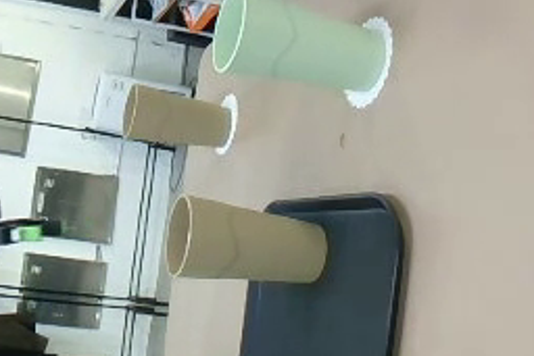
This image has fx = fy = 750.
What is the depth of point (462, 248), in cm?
58.3
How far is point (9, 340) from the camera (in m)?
4.258
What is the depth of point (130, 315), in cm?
470.7
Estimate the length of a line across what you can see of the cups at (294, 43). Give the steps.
True size ≈ 18.4 cm
Edge pixels: (215, 24), (391, 68)
Apparent size = √((391 - 215)² + (68 - 24)²) = 181 px
